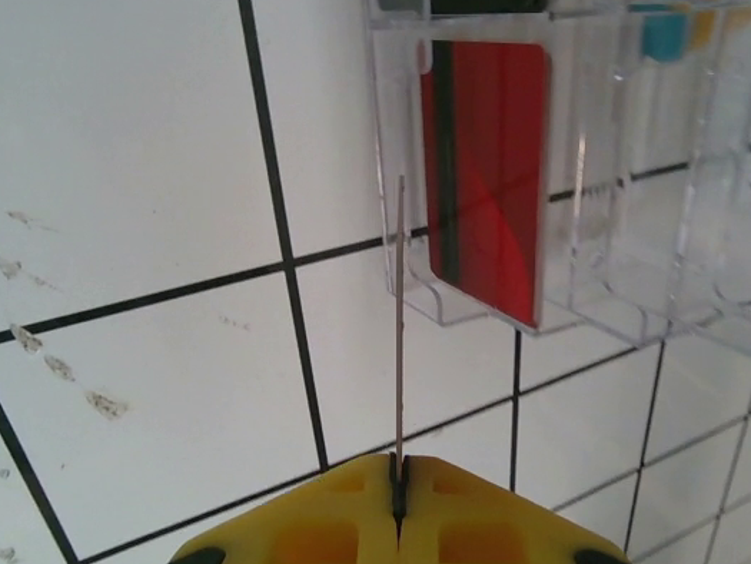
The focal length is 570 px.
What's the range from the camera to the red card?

0.175 m.

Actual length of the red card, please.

0.084 m.

